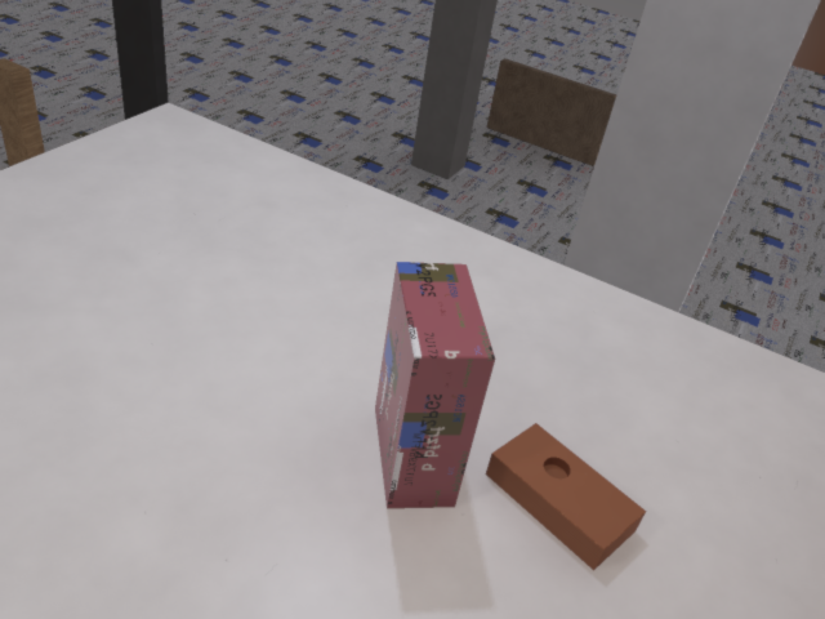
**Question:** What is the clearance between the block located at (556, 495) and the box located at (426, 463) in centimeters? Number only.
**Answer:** 2.9

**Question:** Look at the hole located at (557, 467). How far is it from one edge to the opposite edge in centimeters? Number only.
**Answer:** 2.0

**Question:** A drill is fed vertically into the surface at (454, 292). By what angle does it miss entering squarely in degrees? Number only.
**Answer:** 0

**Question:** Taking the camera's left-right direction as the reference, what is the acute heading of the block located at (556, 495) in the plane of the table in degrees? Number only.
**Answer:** 47

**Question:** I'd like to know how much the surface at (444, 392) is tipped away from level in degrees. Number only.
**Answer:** 90

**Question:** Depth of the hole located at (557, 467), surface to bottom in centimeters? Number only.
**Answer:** 0.9

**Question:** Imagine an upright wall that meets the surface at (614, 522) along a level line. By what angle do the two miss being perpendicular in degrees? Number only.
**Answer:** 0

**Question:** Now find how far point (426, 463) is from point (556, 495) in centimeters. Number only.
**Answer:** 10.0

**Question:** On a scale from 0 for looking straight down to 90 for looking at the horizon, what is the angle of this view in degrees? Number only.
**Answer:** 52

